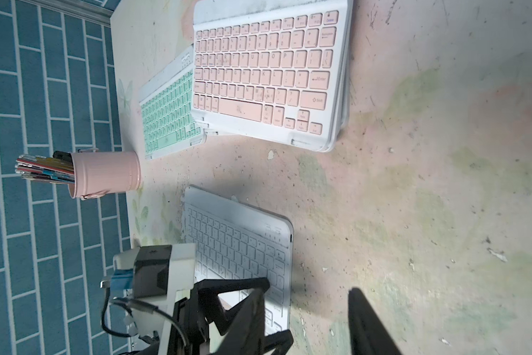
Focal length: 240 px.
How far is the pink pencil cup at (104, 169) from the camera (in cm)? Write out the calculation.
Physical size ≈ 8.6 cm
Edge pixels: (104, 152), (104, 194)
Size in pixels = 194 - 152 = 42 px
Distance from the camera = focal length · physical size / size in pixels = 240 · 8.6 / 42 = 49.1 cm
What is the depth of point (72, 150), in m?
0.603
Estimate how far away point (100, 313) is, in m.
0.626
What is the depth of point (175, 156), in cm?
45.3
